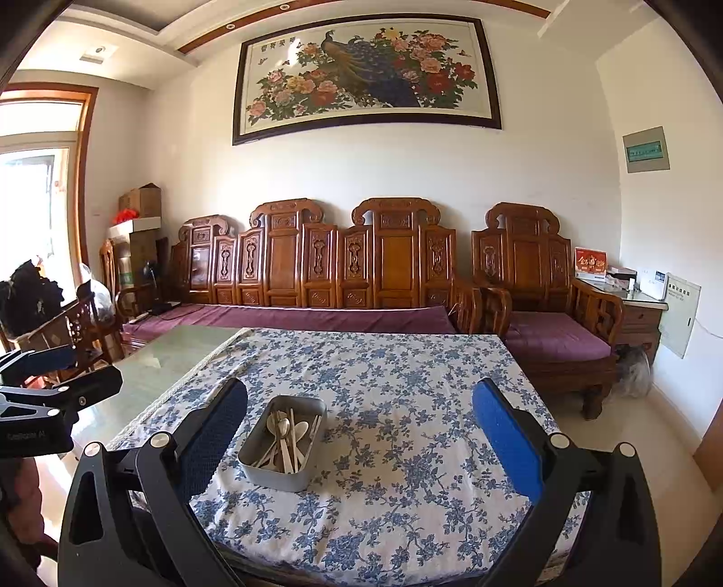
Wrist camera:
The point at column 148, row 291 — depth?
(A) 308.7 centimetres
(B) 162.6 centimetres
B

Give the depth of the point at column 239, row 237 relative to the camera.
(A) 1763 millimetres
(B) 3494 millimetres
A

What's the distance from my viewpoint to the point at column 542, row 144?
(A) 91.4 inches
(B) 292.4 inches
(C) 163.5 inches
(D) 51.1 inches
D

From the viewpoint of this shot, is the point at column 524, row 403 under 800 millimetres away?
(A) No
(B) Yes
B

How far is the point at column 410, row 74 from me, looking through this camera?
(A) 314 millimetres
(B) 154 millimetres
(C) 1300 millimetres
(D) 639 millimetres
C

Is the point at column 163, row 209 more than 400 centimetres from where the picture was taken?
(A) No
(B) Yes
A

